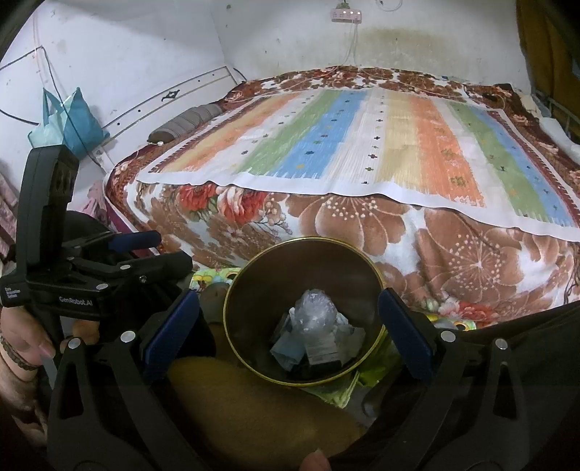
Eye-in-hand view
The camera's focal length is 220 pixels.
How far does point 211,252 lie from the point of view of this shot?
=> 647 millimetres.
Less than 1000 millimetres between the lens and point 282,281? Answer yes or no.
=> Yes.
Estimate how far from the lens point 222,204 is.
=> 452 millimetres.
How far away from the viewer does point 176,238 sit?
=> 708 millimetres.
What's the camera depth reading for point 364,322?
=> 398 millimetres.
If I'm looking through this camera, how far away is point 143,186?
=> 604 millimetres.
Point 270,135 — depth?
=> 621 millimetres.
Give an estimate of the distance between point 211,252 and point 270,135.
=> 393 millimetres.
